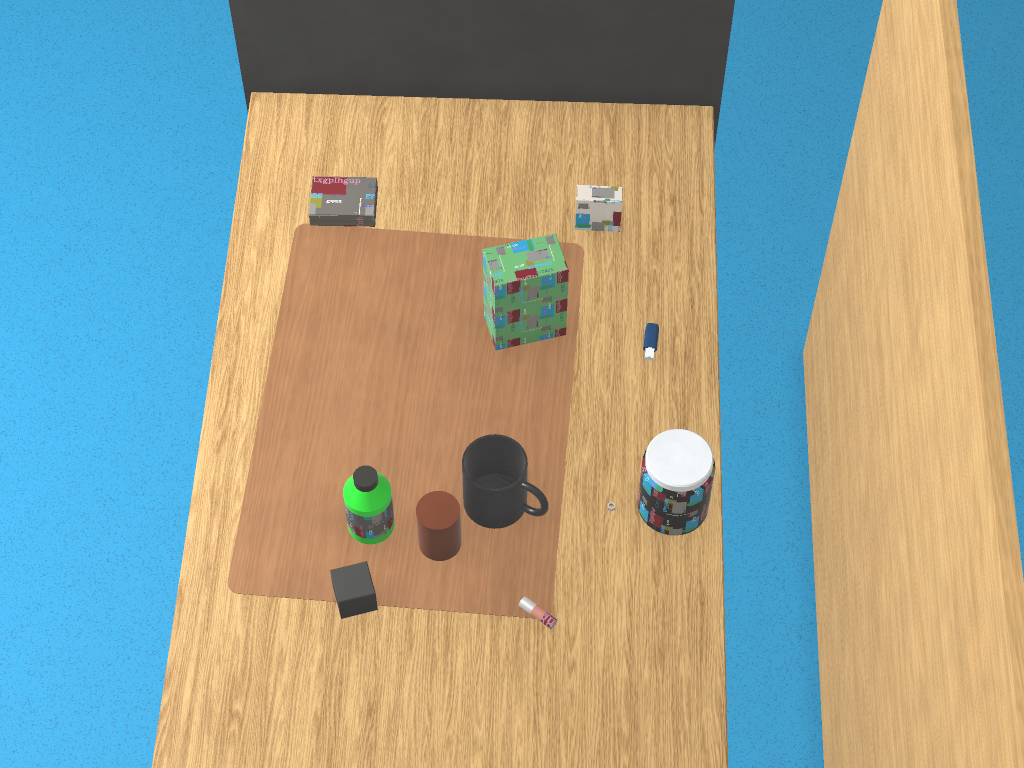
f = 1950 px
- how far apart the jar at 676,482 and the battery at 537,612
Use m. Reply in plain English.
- Somewhere around 0.23 m.
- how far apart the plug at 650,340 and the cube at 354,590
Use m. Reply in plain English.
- Somewhere around 0.54 m.
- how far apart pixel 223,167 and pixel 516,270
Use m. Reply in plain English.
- Somewhere around 1.28 m.
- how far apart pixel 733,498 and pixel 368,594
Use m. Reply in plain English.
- Somewhere around 1.04 m.
